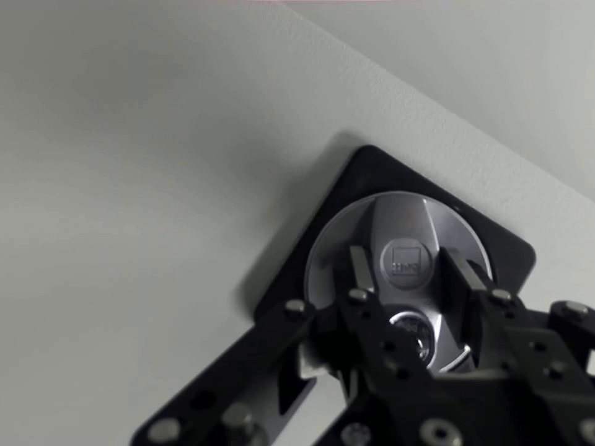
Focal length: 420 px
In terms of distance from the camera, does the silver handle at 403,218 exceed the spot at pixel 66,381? no
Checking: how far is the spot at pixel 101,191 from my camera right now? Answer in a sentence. The distance between the camera and the spot at pixel 101,191 comes out to 21.3 centimeters.
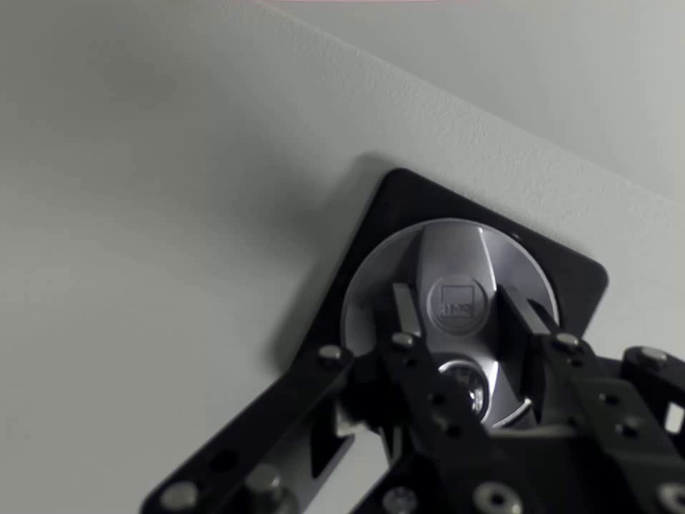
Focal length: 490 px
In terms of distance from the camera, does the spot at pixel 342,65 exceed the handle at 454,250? yes
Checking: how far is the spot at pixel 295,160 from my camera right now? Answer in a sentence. The distance between the camera and the spot at pixel 295,160 comes out to 22.0 centimeters.
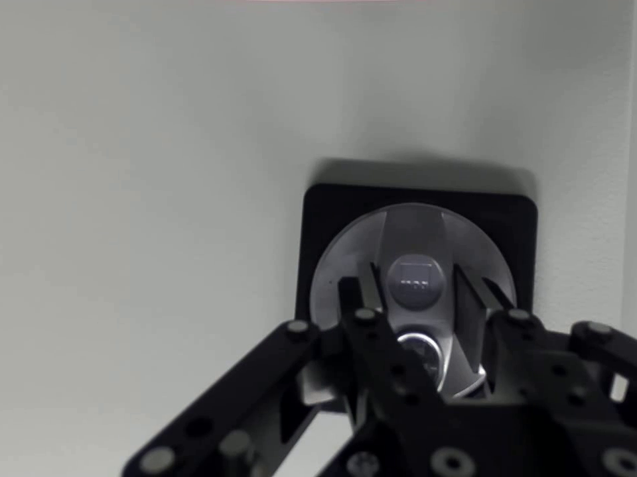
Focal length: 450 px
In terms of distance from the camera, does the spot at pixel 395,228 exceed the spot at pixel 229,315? no
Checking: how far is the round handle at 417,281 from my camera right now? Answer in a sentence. The distance between the camera and the round handle at 417,281 comes out to 16.3 centimeters.
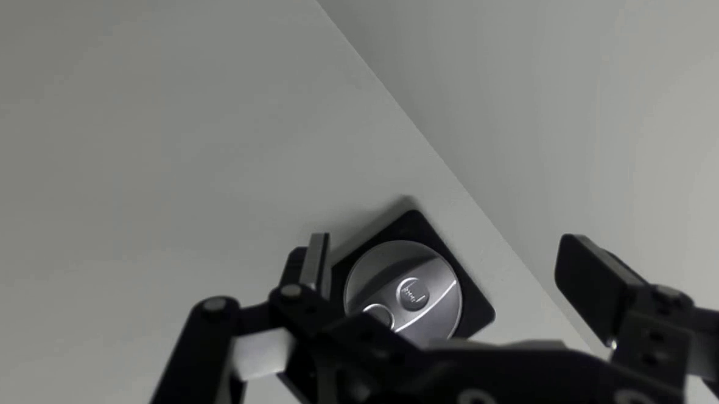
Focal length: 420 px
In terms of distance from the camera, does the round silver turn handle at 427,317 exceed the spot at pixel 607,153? no
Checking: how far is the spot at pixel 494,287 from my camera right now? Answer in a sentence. The distance between the camera and the spot at pixel 494,287 comes out to 30.0 centimeters.
